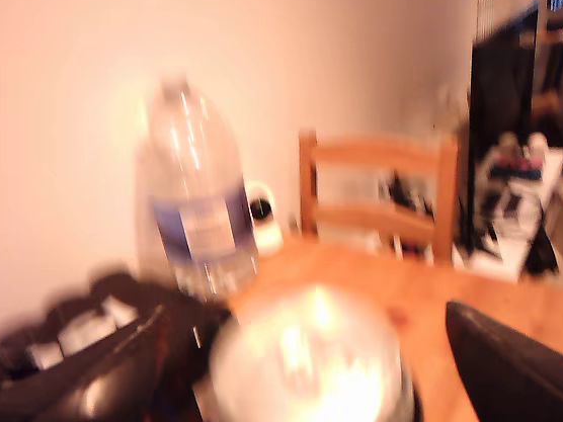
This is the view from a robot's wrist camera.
Where along the depth axis is point (453, 24), counting from the camera? (Unit: millimetres) Answer: 1721 mm
Please tell me the depth of point (308, 118) as seen from the camera. (Unit: millimetres) Answer: 1074 mm
What depth would a depth sensor at the camera report for point (249, 32)? (Unit: millimetres) Answer: 868 mm
